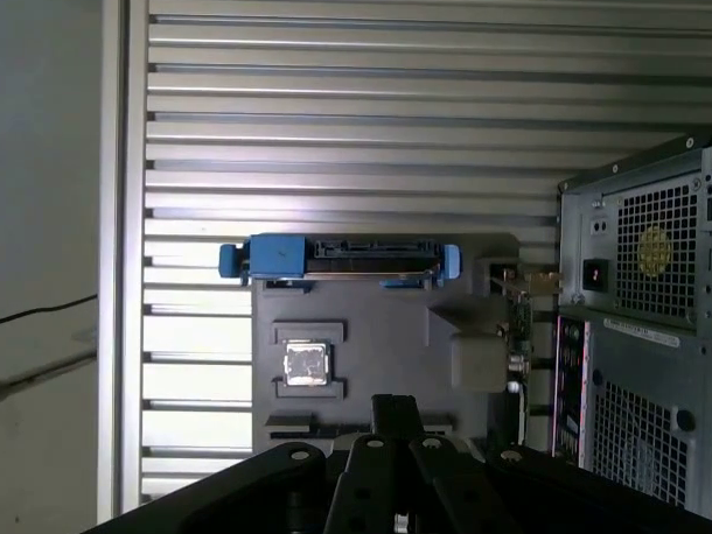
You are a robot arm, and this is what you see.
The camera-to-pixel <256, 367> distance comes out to 0.370 m.
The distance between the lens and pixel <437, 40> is 0.374 m.
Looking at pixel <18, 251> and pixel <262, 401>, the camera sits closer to pixel <262, 401>.
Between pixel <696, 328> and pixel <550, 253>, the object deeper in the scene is pixel <550, 253>.
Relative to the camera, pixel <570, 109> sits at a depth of 0.375 m.
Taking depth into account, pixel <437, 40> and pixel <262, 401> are 0.326 m apart.
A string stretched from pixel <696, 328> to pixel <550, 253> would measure 0.148 m.
